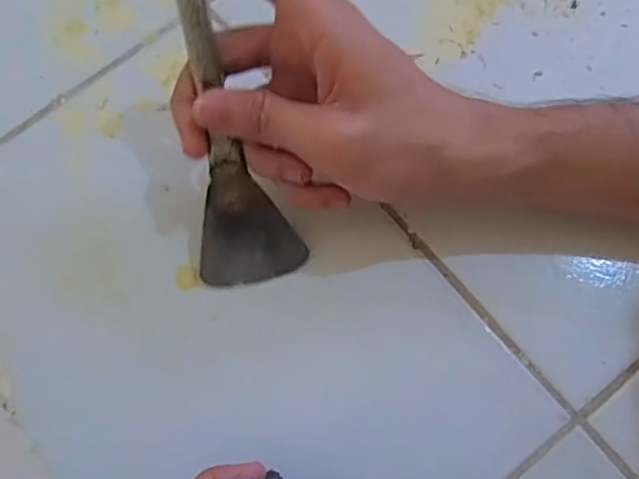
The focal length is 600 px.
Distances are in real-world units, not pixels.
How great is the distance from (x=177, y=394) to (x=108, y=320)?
52mm

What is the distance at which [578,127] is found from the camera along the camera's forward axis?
248 millimetres

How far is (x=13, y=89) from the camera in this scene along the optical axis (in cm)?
34.5

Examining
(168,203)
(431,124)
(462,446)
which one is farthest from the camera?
(168,203)

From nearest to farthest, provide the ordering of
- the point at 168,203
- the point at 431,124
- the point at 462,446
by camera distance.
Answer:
the point at 431,124, the point at 462,446, the point at 168,203

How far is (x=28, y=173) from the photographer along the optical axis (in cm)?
32.7

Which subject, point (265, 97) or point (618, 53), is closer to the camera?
point (265, 97)

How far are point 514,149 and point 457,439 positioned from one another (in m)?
0.139

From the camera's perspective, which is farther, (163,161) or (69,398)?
(163,161)

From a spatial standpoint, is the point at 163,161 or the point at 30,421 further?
the point at 163,161

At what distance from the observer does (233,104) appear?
25.5 centimetres

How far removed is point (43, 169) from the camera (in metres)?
0.327

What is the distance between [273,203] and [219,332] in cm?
7.1

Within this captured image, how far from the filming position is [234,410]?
11.44 inches

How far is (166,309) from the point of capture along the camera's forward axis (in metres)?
0.303

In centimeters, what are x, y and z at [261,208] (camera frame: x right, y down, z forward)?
(-2.7, -1.4, 28.4)

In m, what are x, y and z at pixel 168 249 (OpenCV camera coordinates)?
(-0.077, 0.006, 0.312)

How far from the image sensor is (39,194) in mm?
324

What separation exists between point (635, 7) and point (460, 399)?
9.40 inches

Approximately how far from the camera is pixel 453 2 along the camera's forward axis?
0.344m

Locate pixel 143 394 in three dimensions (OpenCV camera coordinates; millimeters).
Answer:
(-85, 76, 292)

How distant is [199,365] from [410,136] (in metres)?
0.151

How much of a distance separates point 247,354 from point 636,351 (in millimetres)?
189
